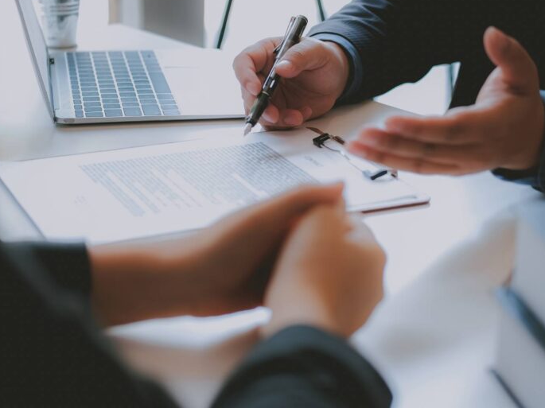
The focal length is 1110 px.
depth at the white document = 832 millimeters
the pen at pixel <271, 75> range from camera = 952 millimeters
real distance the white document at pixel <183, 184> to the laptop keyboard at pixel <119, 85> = 242 millimeters
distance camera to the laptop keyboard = 1040 millimeters
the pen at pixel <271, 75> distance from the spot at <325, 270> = 314 millimeters
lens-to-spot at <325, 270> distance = 676 millimeters
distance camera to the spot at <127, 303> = 703 millimeters
